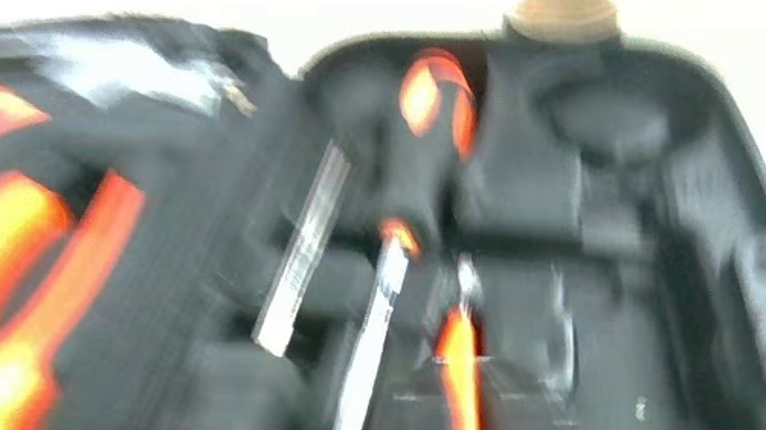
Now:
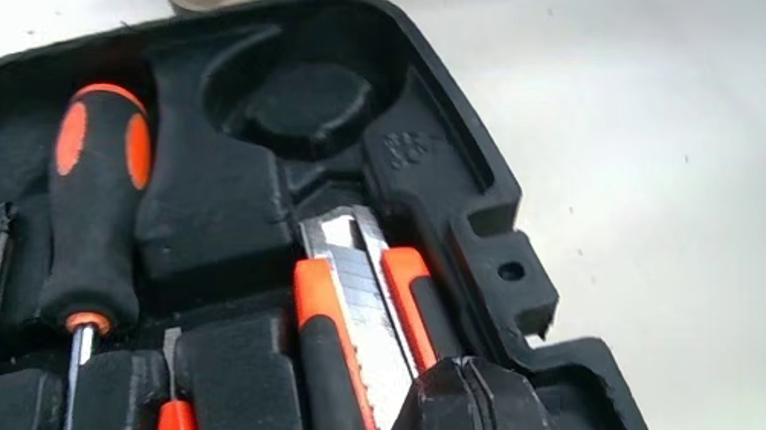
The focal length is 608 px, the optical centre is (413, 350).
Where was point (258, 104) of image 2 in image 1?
[567, 111]
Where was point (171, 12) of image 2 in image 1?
[494, 21]
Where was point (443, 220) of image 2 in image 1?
[721, 247]
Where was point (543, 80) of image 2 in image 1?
out of view
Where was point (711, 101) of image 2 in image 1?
out of view
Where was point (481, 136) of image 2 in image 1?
out of view
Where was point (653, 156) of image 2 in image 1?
out of view
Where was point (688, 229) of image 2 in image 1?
out of view
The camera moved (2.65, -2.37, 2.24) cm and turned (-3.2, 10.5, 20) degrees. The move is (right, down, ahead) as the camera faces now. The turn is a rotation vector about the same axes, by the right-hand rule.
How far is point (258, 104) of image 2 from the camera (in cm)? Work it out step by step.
In image 1: (567, 111)
Lens distortion: small
Corrected for the turn = (567, 111) rotated by (3.2, -10.5, -20) degrees = (360, 56)
Shift in x = 360 - 258 = 102 px
Pixels from centre = 360 - 413 = -53 px
Depth = (focal length × move right - pixels from centre × move ahead) / shift = (608 × 2.65 - (-53) × 2.24) / 102 = (1611.2 - (-118.72)) / 102 = 1729.92 / 102 = 17.0 cm
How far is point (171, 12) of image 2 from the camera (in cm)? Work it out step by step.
In image 1: (494, 21)
Lens distortion: small
Corrected for the turn = (494, 21) rotated by (3.2, -10.5, -20) degrees = (257, -16)
Shift in x = 257 - 171 = 86 px
Pixels from centre = 257 - 413 = -156 px
Depth = (focal length × move right - pixels from centre × move ahead) / shift = (608 × 2.65 - (-156) × 2.24) / 86 = (1611.2 - (-349.44)) / 86 = 1960.64 / 86 = 22.8 cm
